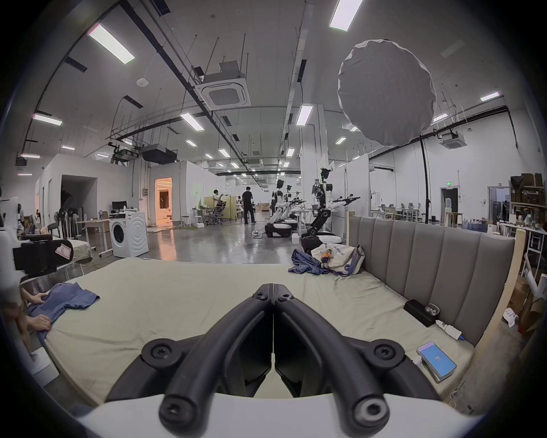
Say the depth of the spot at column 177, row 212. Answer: 630.9 centimetres
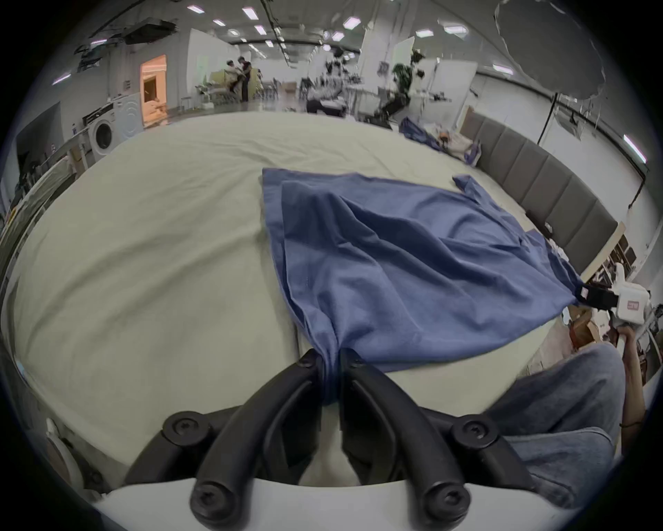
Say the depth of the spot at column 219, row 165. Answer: 28.6 centimetres
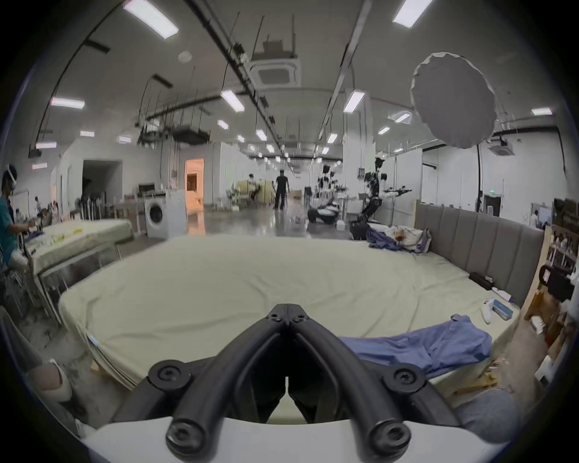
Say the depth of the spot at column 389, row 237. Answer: 117.5 centimetres
